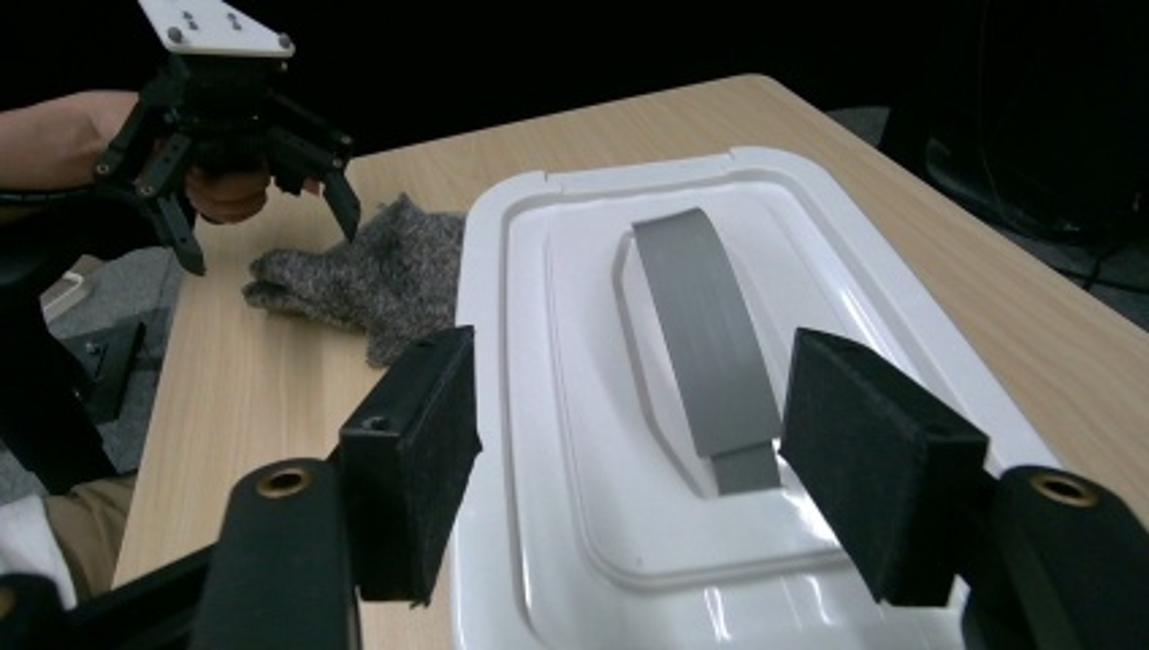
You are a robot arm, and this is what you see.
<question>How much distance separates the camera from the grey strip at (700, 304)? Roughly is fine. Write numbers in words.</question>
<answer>seventeen centimetres</answer>
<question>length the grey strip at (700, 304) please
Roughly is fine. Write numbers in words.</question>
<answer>nine centimetres</answer>
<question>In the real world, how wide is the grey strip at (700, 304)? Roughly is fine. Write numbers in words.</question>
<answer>two centimetres</answer>
